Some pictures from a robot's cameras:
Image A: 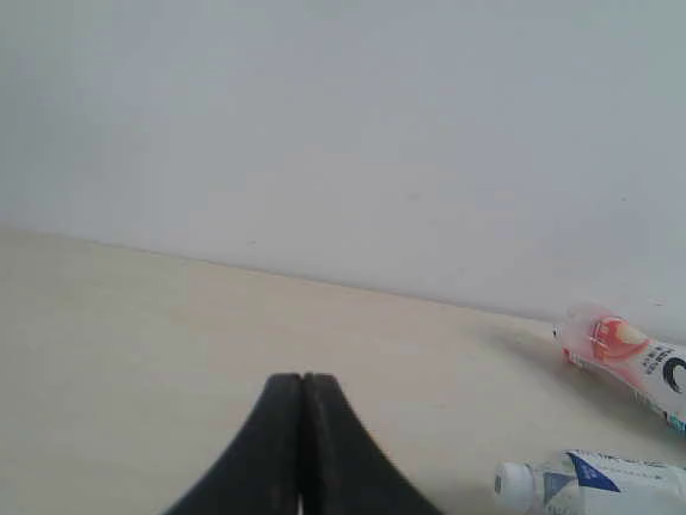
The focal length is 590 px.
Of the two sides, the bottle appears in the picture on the right.
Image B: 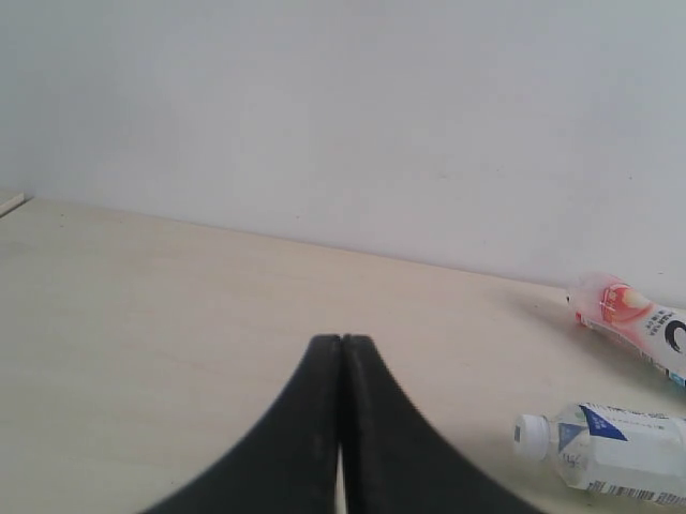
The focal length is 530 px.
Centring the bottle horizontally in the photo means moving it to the left.
